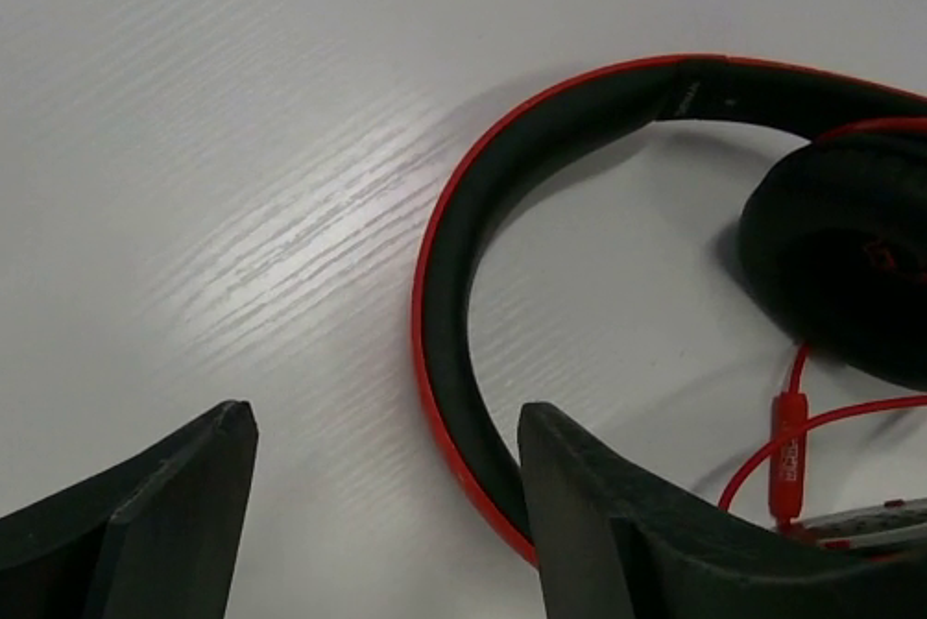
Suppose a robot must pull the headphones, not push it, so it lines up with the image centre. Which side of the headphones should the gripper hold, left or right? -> Left.
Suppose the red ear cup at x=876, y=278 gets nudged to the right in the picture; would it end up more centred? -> No.
